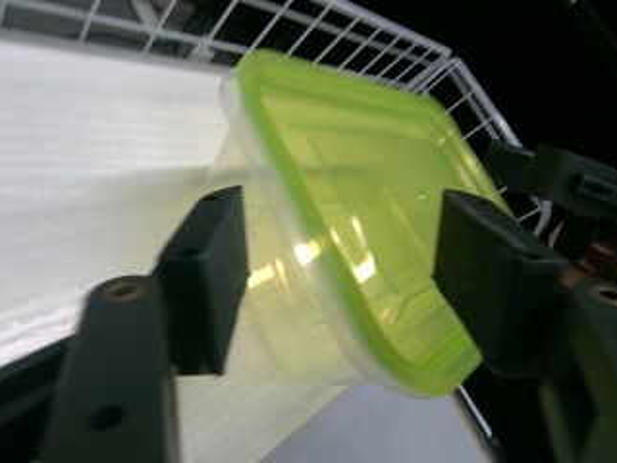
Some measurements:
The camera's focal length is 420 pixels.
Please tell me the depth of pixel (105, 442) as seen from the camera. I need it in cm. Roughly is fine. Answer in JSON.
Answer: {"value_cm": 5}
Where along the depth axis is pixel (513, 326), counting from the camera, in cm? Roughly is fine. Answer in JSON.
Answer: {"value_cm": 8}
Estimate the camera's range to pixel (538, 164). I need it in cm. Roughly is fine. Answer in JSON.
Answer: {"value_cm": 20}
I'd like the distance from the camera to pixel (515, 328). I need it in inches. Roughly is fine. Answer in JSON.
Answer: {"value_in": 3}
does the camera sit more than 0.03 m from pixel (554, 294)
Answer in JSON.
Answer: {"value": true}
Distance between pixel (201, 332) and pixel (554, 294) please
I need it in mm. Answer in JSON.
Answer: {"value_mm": 69}
